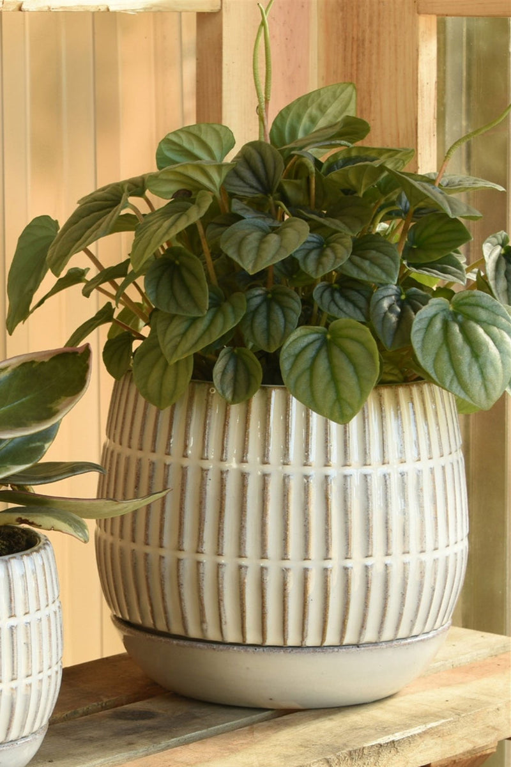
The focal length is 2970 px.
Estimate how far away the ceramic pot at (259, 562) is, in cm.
165.5
